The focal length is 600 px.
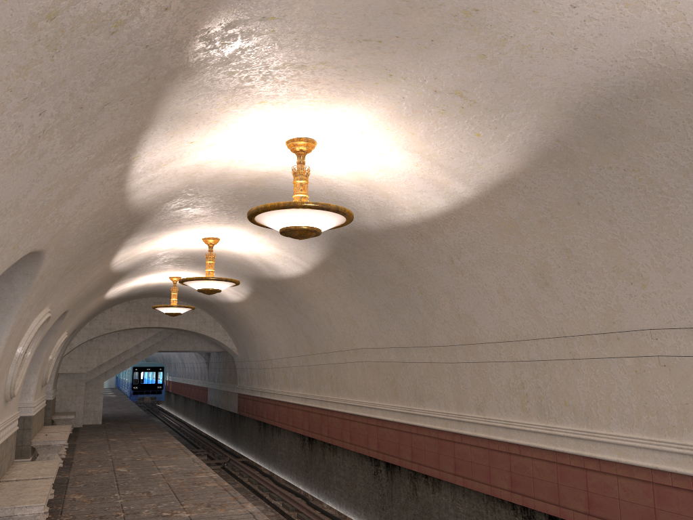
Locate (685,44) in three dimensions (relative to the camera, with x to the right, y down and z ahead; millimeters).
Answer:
(1973, -1256, 3497)

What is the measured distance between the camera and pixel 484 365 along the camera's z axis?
7.50 m

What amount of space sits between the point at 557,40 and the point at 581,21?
8.6 inches

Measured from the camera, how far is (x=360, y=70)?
439cm

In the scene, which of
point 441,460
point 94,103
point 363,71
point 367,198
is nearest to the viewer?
point 94,103

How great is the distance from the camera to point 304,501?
42.7 feet

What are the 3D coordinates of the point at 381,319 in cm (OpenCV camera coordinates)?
(56, 96, 962)

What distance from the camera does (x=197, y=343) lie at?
2155 centimetres

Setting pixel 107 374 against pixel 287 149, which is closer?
pixel 287 149

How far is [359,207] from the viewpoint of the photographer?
7.36 meters

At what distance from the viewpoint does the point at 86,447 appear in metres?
14.1

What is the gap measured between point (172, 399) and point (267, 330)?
2386cm

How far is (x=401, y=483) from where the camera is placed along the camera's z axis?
966 centimetres

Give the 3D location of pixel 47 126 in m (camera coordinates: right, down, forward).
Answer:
(-1.48, -0.66, 2.97)

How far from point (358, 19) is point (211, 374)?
2286cm

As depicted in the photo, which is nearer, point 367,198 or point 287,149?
point 287,149

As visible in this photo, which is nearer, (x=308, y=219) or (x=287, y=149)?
(x=308, y=219)

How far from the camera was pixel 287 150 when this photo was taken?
6.02 meters

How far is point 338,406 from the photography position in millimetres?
12013

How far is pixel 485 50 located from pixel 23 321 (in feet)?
18.2

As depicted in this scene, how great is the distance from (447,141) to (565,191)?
1.10m

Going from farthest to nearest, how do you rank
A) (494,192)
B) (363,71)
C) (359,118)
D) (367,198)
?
(367,198) → (494,192) → (359,118) → (363,71)

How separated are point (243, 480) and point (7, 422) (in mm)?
8785
